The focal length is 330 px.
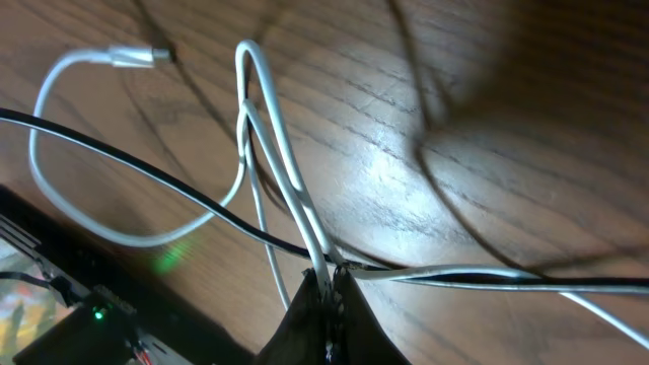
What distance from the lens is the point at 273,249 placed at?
0.598 ft

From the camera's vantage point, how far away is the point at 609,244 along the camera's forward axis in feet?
0.337

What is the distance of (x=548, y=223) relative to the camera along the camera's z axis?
108 mm

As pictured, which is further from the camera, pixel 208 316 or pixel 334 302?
pixel 208 316

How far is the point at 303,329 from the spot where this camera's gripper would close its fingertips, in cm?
3.4

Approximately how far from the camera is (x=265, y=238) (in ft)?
0.563

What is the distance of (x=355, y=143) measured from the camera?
0.416 ft

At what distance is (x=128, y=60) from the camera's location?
16.2 centimetres

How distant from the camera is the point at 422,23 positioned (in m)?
0.097

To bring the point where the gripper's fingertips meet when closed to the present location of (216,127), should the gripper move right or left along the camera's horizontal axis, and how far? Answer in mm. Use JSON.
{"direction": "left", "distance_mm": 50}

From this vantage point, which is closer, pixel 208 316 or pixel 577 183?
pixel 577 183

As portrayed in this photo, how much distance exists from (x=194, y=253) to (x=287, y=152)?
13.7 centimetres

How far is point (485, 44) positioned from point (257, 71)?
78mm

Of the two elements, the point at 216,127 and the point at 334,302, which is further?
the point at 216,127

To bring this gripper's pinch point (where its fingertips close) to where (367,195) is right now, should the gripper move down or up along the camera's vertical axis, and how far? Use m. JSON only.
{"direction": "up", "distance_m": 0.029}

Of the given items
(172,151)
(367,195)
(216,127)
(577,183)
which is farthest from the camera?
(172,151)

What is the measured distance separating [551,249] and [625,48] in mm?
65

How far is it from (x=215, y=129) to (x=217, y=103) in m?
0.014

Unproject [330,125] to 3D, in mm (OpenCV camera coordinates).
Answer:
(3, -22, 128)

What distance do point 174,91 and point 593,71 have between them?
6.29 inches

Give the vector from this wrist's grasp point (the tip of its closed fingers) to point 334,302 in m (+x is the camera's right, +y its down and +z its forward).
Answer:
(0.003, -0.008, -0.023)

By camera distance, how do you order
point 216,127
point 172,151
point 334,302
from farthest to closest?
1. point 172,151
2. point 216,127
3. point 334,302

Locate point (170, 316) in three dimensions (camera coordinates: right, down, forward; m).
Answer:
(-0.126, 0.114, 0.273)

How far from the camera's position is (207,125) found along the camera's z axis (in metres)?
0.158

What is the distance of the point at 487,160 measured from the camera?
4.24 inches

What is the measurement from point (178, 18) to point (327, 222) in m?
0.108

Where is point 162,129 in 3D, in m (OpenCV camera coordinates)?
(-0.085, -0.028, 0.175)
